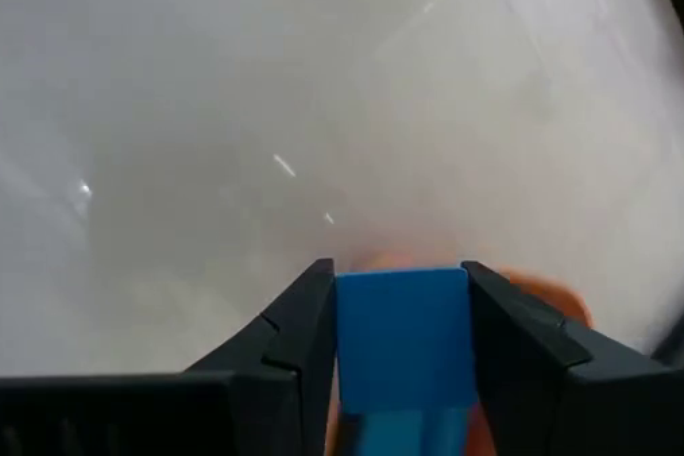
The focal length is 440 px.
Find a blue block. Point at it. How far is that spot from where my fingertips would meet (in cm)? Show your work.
Where the fingertips would meet: pixel (410, 284), depth ≈ 10.9 cm
Blue block: pixel (401, 333), depth ≈ 9.2 cm
Forward = object depth − fingertip depth = 9.2 − 10.9 = -1.7 cm
Right of the fingertips ≈ -0.3 cm
Down from the fingertips ≈ 0.7 cm
Straight-line distance = √(forward² + right² + down²) = √((-1.7)² + (-0.3)² + 0.7²) = 1.9 cm
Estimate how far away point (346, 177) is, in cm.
22.0
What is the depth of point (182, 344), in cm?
19.9
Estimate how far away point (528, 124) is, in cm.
25.6
